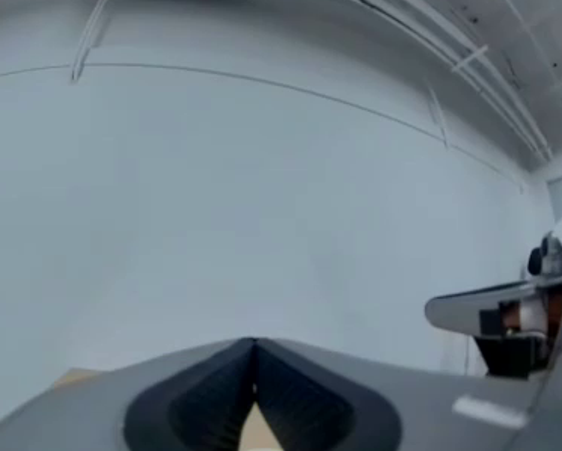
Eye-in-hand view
Say the depth of the surface at (97, 70). Use millimetres. Digits only. Answer: 737
Say the depth of the surface at (67, 88). Use millimetres. Digits only. Answer: 666
Say the depth of the surface at (243, 260). Use millimetres. Digits only. Answer: 867
